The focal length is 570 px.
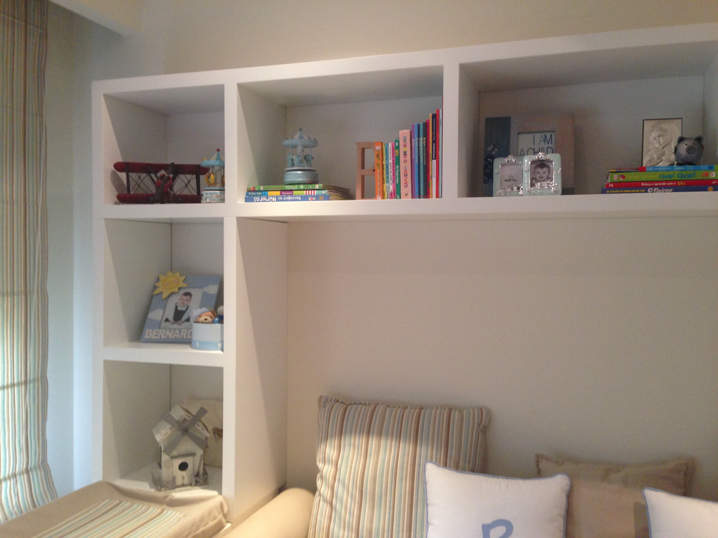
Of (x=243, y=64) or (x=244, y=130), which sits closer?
(x=244, y=130)

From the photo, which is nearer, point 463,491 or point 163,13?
point 463,491

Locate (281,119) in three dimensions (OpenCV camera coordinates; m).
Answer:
(-0.29, -0.55, 2.11)

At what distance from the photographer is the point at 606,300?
1.79 m

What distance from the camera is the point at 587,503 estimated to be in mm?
1631

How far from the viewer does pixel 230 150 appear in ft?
5.96

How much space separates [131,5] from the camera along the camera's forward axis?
227 centimetres

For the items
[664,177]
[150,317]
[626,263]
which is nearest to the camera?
[664,177]

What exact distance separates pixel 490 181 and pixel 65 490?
217 centimetres

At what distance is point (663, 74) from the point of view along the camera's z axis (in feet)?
5.56

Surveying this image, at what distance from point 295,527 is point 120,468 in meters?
0.69

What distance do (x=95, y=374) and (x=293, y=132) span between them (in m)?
1.11

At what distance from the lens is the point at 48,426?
2365mm

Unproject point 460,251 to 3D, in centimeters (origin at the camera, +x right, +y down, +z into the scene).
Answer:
(34, -6, 193)

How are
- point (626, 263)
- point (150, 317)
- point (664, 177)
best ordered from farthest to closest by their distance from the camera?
point (150, 317) → point (626, 263) → point (664, 177)

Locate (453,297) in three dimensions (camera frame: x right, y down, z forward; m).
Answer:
(0.32, 0.10, 1.95)

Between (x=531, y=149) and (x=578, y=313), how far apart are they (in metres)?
0.54

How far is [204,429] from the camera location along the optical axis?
82.0 inches

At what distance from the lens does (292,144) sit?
6.23ft

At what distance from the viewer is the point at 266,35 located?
85.3 inches

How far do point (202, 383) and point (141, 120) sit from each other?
3.40 ft

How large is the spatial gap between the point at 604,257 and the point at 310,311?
1.02 metres

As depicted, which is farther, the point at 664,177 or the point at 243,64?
the point at 243,64
